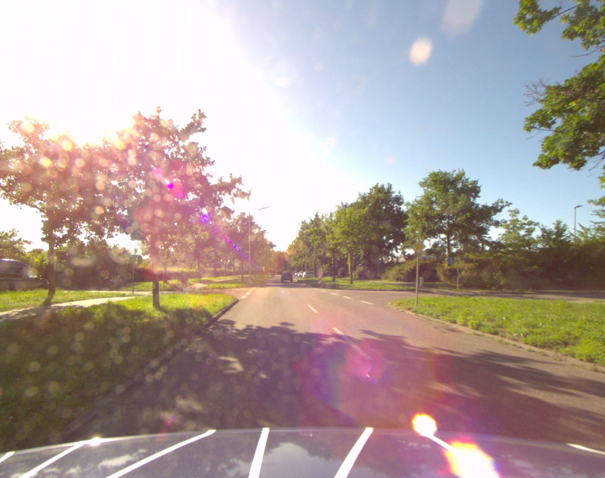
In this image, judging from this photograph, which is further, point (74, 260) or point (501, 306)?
point (74, 260)

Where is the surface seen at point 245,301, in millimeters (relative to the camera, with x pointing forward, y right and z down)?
(16708, -3326, 3535)

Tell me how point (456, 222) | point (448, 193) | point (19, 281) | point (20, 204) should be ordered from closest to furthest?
point (20, 204), point (19, 281), point (456, 222), point (448, 193)

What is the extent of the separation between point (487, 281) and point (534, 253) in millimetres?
8335

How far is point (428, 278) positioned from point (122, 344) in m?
36.3

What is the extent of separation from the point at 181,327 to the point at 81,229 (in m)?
6.05

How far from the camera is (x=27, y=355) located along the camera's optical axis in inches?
195

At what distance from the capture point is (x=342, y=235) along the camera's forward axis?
97.4ft

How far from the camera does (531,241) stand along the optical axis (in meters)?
30.9

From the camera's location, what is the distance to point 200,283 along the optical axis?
34821mm

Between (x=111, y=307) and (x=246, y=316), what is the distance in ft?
18.0

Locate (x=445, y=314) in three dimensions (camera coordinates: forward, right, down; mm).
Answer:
(11097, 4863, 2675)

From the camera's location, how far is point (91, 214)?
1031cm

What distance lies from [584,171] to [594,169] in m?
0.69

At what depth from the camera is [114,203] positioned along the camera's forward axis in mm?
10103

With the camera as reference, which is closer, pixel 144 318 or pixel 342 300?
pixel 144 318

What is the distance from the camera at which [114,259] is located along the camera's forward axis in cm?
3645

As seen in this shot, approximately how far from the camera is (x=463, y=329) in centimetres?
892

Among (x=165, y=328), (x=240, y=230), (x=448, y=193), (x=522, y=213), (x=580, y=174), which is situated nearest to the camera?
(x=165, y=328)

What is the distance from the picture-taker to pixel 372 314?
11.8 m

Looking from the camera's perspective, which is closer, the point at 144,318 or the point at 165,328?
the point at 165,328

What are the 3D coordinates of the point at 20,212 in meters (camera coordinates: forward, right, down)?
(12.81, -13.01, -1.26)

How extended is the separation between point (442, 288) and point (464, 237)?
497 cm
